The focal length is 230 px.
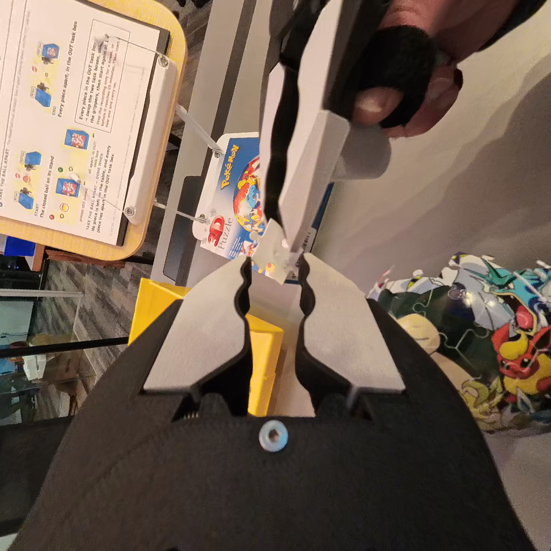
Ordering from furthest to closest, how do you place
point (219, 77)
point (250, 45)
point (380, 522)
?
point (219, 77) > point (250, 45) > point (380, 522)

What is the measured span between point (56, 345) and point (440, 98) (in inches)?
76.30

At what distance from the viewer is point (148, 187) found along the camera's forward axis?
0.315 m

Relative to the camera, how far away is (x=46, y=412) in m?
3.854

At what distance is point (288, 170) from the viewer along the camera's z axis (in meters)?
0.114

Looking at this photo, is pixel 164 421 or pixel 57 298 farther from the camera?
pixel 57 298

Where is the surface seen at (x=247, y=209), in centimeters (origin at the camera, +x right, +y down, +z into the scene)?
(-4.3, -10.0, 35.3)

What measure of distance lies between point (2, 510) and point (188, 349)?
1.408 m

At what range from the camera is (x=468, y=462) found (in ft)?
0.158

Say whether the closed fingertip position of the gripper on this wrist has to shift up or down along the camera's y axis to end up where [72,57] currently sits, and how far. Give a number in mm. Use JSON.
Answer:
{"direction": "up", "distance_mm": 263}

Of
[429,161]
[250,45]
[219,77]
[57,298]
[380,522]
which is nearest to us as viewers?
[380,522]

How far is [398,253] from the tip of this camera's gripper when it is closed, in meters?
0.187

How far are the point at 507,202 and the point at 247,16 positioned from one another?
1.998 ft

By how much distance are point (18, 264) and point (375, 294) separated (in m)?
6.250

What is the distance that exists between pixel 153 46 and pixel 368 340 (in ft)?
1.403

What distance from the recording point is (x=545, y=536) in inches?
7.10

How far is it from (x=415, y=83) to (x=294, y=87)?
0.196ft

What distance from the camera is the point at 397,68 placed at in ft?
0.316

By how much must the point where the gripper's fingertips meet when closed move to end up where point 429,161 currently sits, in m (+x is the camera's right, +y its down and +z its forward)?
(0.170, -0.115, 0.112)

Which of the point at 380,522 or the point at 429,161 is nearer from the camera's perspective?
the point at 380,522

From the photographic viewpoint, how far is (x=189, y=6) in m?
2.234

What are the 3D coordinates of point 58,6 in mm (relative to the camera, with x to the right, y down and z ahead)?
(-264, -327, 281)

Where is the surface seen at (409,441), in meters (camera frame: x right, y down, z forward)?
(0.030, 0.037, 0.051)

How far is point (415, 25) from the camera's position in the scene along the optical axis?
0.094 meters

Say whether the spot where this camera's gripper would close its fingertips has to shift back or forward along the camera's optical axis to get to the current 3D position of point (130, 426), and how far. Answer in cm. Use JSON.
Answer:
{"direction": "back", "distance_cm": 8.9}

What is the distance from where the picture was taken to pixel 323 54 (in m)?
0.094

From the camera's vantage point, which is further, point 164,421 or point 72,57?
point 72,57
